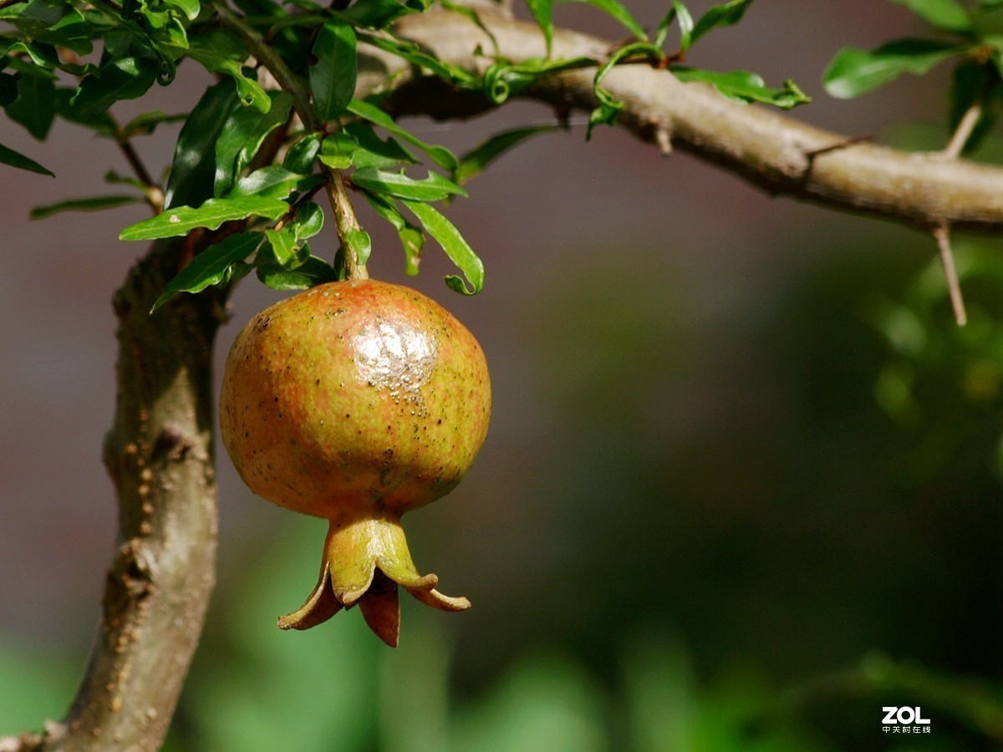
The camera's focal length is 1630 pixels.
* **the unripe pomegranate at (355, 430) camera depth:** 30.3 centimeters
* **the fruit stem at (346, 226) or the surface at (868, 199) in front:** The fruit stem at (346, 226)
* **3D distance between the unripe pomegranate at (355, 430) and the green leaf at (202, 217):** 4.8 centimeters
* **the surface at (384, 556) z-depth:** 31.4 centimeters
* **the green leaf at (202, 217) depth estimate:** 29.8 centimeters
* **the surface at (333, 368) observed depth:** 30.3 centimeters
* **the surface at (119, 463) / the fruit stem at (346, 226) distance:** 12.5 centimeters
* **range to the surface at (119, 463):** 41.4 centimeters
